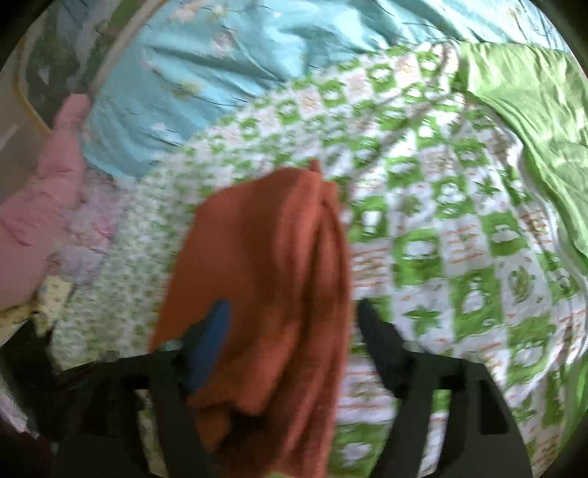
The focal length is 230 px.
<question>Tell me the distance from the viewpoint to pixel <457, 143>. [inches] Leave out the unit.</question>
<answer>6.9</answer>
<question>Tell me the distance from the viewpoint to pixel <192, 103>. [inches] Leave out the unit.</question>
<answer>14.6</answer>
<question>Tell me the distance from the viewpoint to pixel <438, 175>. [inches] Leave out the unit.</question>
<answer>6.8</answer>
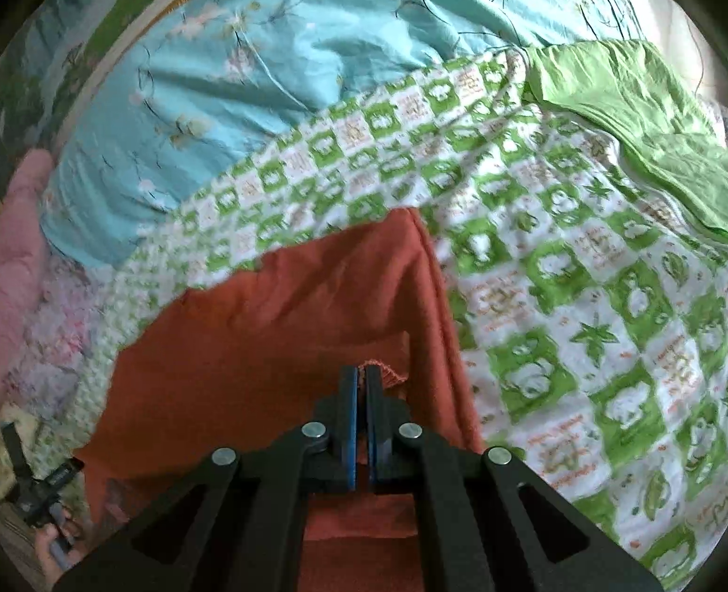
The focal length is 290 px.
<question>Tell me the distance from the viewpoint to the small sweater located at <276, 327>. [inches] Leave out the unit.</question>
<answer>9.1</answer>
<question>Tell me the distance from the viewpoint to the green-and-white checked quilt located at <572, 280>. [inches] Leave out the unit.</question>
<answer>5.4</answer>
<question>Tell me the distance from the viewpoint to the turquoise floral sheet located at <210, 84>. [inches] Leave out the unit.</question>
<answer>10.9</answer>
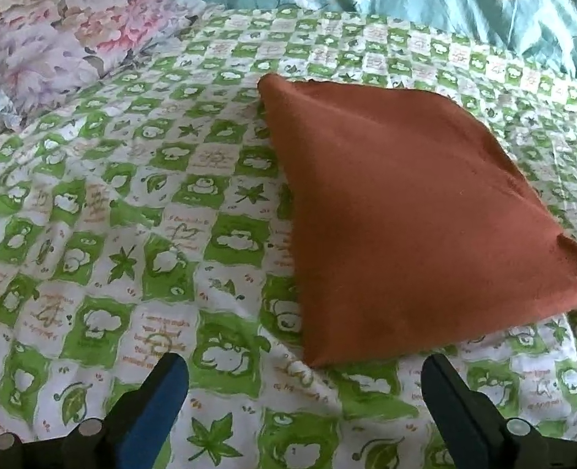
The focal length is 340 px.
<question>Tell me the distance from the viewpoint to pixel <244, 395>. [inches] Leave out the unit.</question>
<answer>6.1</answer>
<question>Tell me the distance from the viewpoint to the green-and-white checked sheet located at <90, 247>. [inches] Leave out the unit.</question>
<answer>8.6</answer>
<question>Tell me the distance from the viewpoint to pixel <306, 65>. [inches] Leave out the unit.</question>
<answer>18.5</answer>
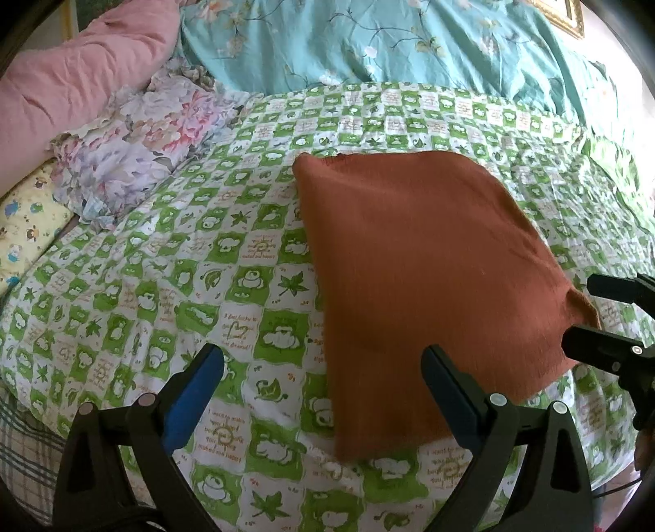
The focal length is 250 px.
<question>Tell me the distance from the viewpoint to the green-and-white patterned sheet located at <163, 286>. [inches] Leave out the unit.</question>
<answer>8.5</answer>
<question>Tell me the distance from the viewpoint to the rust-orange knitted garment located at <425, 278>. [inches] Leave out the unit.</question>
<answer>6.6</answer>
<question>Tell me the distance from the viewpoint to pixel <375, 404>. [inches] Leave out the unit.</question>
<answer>5.1</answer>
